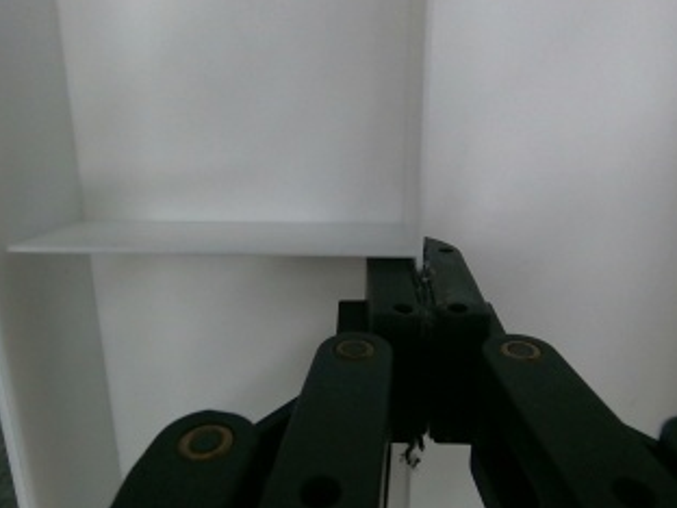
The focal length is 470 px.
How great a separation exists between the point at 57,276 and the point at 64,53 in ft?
0.214

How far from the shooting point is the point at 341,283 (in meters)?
0.162

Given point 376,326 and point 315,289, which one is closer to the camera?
point 376,326

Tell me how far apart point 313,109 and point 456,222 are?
58 mm

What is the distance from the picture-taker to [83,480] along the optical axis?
0.167 meters

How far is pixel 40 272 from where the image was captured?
13.6 centimetres

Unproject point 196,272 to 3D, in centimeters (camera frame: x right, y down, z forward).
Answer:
(-4.8, 0.6, 16.4)

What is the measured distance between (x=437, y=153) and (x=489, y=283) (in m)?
0.049

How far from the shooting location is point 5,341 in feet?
0.396

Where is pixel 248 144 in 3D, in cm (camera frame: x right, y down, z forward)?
(-2.8, -3.4, 14.9)

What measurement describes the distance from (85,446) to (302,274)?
96mm

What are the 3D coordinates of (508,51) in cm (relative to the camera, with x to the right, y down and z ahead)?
(5.0, -5.9, 13.4)

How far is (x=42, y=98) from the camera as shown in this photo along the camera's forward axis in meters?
0.132

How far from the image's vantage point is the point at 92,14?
0.446ft

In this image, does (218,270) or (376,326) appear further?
(218,270)

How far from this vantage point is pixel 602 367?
16.5cm

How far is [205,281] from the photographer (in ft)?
0.539

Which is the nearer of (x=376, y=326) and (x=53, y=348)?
(x=376, y=326)

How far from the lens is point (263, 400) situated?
0.568ft

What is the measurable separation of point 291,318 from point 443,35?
102 millimetres

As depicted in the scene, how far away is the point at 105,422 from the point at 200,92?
0.122 m
